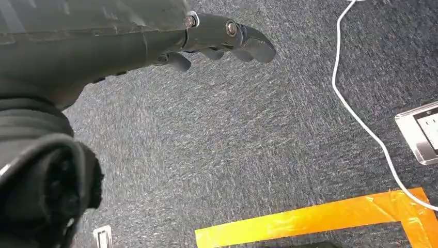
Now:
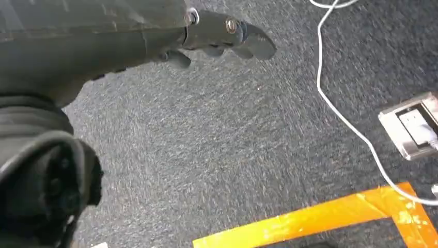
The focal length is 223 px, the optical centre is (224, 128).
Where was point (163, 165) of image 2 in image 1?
[169, 154]
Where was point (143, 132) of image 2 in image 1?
[150, 120]
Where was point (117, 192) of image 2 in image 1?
[122, 177]
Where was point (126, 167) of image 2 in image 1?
[132, 153]
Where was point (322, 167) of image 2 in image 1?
[331, 166]
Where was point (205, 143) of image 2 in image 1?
[213, 134]
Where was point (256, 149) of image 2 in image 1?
[264, 144]
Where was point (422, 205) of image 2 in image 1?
[434, 212]
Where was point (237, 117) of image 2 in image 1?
[246, 110]
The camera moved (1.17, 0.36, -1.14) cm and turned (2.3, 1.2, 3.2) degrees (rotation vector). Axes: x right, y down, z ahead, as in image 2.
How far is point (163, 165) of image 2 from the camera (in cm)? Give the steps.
Match in image 1: (169, 154)
Lens distortion: small
Without the rotation = (169, 154) rotated by (-2.3, -1.2, -3.2) degrees = (165, 166)
Shift in x = 165 − 163 = 2 px, too small to triangulate
Depth by eye ≈ 89.6 cm
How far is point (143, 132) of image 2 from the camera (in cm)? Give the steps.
Match in image 1: (150, 120)
Lens distortion: small
Without the rotation = (150, 120) rotated by (-2.3, -1.2, -3.2) degrees = (145, 133)
Shift in x = 145 − 143 = 2 px, too small to triangulate
Depth by eye ≈ 98.7 cm
